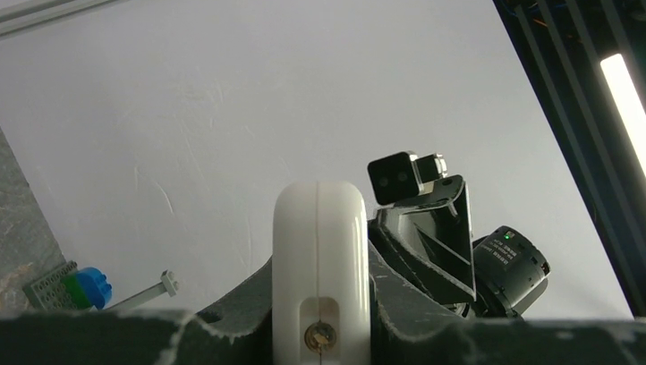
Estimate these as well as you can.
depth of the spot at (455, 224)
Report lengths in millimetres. That's 257 millimetres.
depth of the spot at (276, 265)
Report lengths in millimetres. That's 79 millimetres.
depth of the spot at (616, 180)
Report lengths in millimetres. That's 1970 millimetres.
